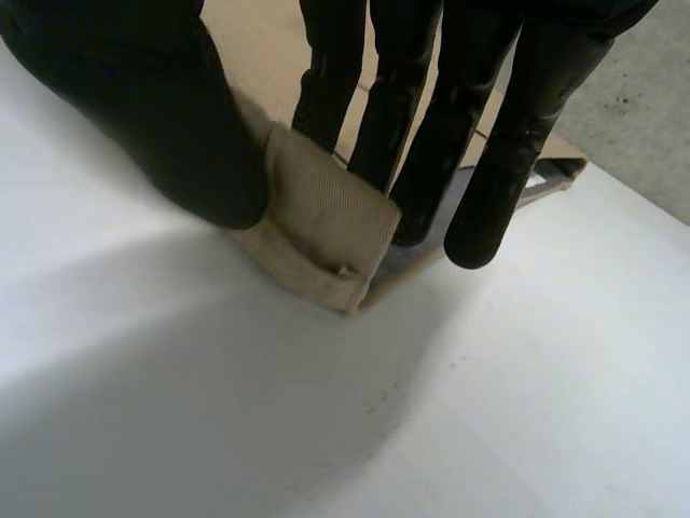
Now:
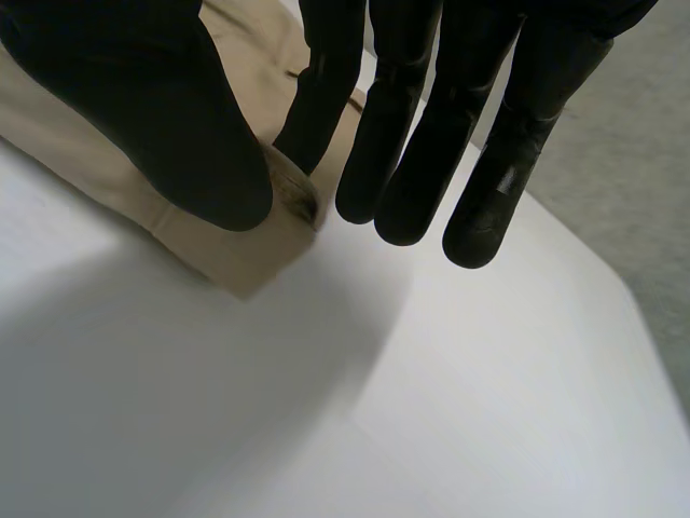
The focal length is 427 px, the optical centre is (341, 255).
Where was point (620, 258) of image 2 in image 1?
out of view
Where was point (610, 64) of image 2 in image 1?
out of view
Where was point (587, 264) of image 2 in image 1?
out of view
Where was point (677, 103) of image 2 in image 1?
out of view
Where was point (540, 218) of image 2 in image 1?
out of view
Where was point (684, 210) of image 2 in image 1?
out of view
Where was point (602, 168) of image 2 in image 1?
out of view
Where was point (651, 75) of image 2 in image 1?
out of view
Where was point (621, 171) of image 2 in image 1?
out of view
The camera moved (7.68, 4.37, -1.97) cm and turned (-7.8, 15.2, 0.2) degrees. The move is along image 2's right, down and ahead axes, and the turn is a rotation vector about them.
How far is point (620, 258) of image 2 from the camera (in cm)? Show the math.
Match in image 1: out of view, so can't triangulate
Estimated depth ~ 60.0 cm
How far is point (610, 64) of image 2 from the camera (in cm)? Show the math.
Match in image 1: out of view, so can't triangulate
Estimated depth ~ 51.9 cm
